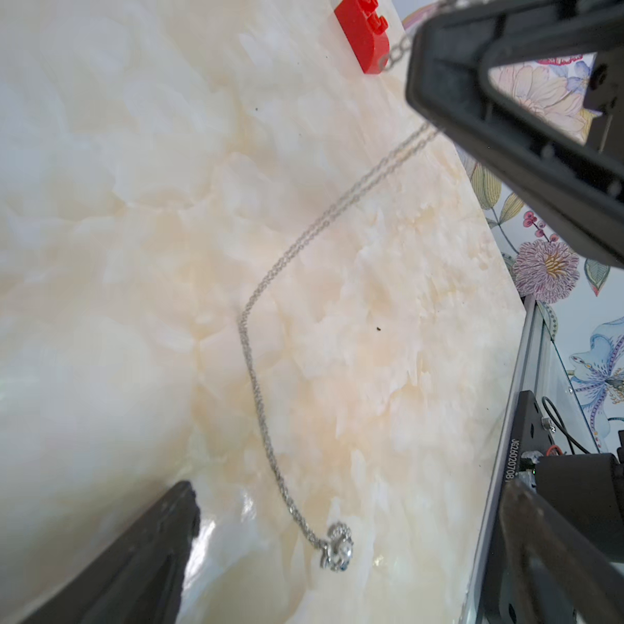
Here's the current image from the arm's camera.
**Question:** The pendant seen at <337, 546> — how far ahead of the fingertips along the approach axis? Give it in millimetres.
**Answer:** 17

**Question:** To center the pendant seen at <337, 546> on the gripper's axis, what sideways and vertical motion is required? Give it in millimetres.
**Answer:** left 6; down 49

